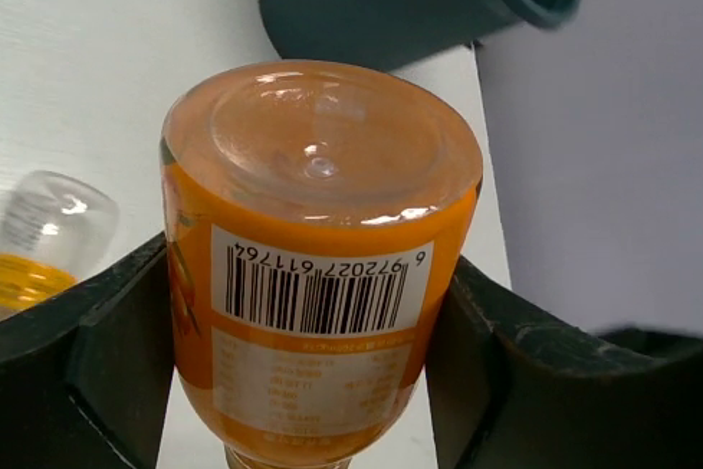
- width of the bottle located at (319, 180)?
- 0.053 metres
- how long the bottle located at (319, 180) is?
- 0.088 metres
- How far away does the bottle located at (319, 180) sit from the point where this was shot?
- 0.095 metres
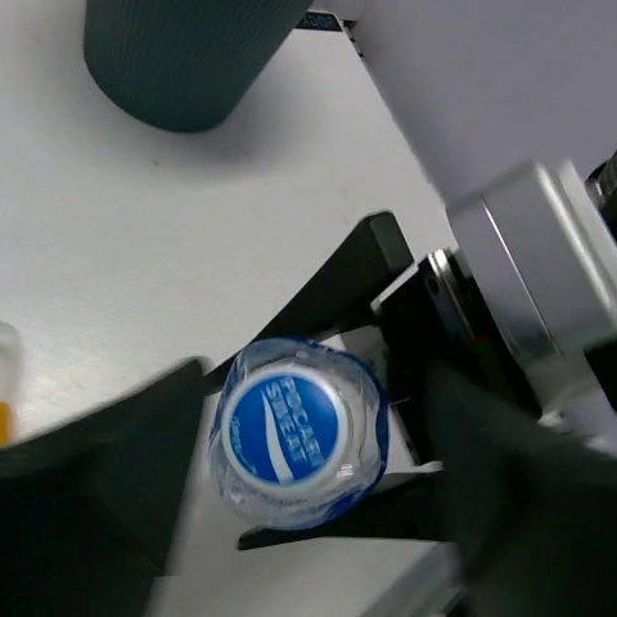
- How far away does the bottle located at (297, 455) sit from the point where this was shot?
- 0.151 metres
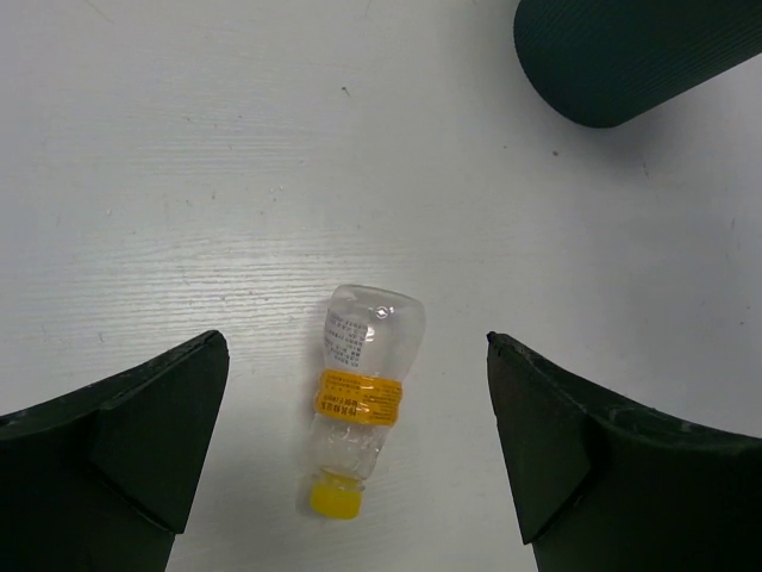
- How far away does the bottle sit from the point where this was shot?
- 0.291 metres
